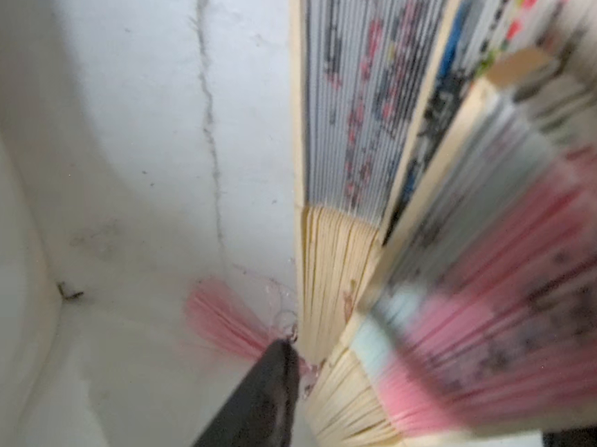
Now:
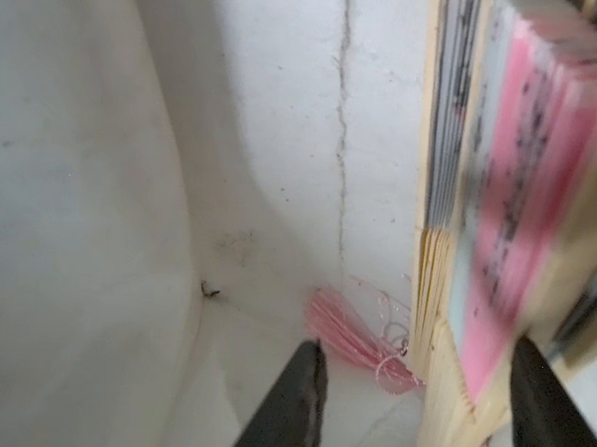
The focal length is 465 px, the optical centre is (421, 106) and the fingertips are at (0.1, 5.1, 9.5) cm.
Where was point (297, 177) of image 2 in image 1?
[160, 157]
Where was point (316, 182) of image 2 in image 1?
[183, 162]
